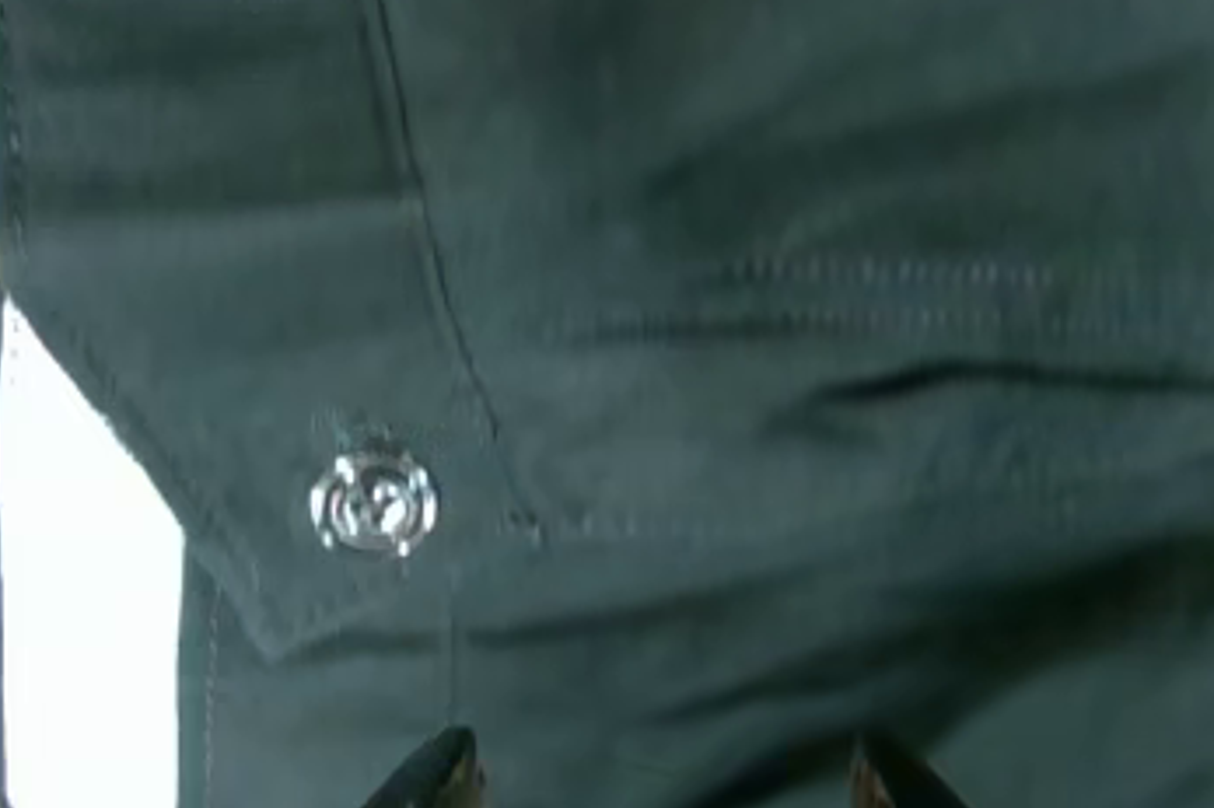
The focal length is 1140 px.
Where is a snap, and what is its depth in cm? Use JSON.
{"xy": [379, 501], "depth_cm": 16.1}
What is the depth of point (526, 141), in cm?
15.6
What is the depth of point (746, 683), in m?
0.192
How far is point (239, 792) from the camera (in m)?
0.162
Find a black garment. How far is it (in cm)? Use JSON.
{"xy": [1026, 278], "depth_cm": 18.3}
